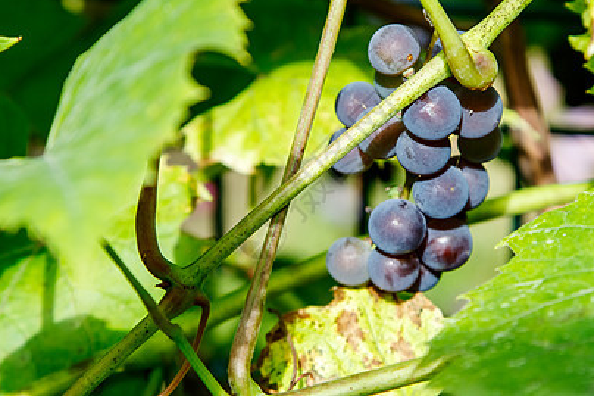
depth check: the spot at pixel [218, 72] vs the grape cluster, which is farther
spot at pixel [218, 72]

Say the depth of the green leaf located at [266, 118]. [mm] A rough figure will do.
434

Checking: how far is the dark purple grape located at [397, 227] from my camera right now? [mm] A rough figure will do.
322

